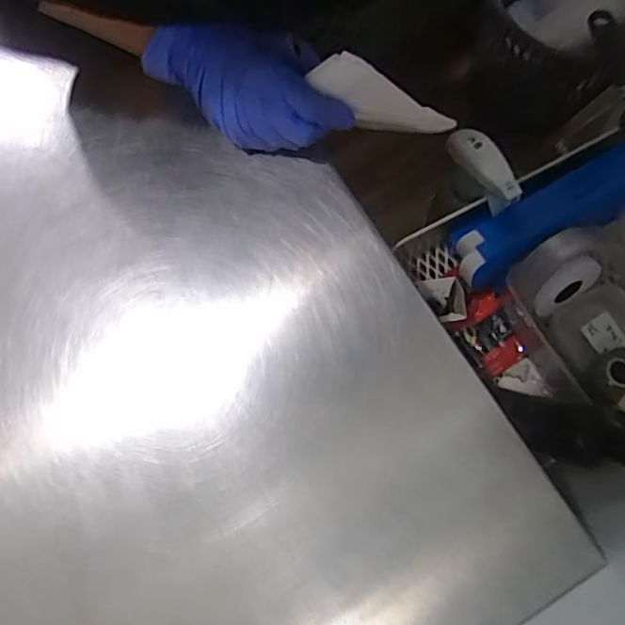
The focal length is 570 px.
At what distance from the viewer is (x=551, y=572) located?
36.2cm

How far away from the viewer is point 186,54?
38.0cm

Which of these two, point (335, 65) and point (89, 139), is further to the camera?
point (89, 139)

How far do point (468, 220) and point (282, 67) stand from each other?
26.9 cm

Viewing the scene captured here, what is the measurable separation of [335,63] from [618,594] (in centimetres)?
40.2

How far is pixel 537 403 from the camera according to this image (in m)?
0.493

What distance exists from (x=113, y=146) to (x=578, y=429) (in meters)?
0.422

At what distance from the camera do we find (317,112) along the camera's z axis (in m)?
0.370

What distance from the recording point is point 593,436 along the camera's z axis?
0.454 m

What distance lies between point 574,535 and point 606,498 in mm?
126

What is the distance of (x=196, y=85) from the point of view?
15.33 inches

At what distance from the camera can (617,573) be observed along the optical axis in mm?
409

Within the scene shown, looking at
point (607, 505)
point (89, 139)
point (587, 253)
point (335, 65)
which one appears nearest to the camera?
point (335, 65)

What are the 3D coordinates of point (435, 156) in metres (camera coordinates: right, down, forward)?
(0.127, -0.161, 0.593)

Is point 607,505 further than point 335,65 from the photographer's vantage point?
Yes

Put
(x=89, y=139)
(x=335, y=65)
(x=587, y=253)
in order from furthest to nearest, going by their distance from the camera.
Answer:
(x=587, y=253), (x=89, y=139), (x=335, y=65)

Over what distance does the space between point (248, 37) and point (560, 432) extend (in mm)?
380

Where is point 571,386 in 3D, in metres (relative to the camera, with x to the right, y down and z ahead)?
(0.217, 0.062, 0.479)

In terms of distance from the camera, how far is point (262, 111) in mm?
377

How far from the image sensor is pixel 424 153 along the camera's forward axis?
1.961 feet

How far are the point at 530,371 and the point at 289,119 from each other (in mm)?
353

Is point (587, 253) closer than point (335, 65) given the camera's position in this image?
No

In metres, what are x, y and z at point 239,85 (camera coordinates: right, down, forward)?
(-0.048, -0.150, 0.378)
